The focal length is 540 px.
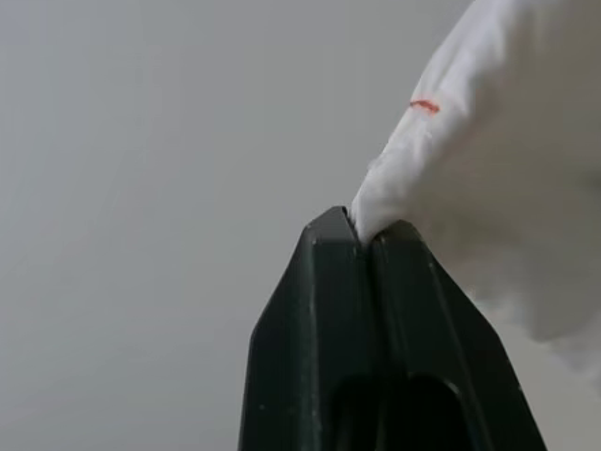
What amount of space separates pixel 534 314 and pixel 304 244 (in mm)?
59

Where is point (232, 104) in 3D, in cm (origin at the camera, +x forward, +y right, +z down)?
(48.7, -6.2, -11.1)

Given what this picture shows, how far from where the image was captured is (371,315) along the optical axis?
0.069m

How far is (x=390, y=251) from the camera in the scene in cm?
7.6

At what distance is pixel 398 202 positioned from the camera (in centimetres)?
7.9

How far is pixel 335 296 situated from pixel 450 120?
30 millimetres

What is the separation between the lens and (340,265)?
0.239 feet

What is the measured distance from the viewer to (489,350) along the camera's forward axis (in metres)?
0.068

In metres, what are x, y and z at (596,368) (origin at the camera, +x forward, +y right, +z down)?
(0.115, 0.062, 0.030)

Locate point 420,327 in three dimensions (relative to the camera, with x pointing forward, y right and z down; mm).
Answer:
(67, 15, 13)

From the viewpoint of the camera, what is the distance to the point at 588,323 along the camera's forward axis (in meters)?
0.114

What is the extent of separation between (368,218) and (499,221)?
39 mm

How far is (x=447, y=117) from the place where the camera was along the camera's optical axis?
7.5 centimetres

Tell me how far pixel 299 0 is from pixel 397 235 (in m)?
0.428

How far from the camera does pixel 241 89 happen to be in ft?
1.582

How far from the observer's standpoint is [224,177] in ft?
1.670

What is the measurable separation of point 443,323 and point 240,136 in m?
0.444
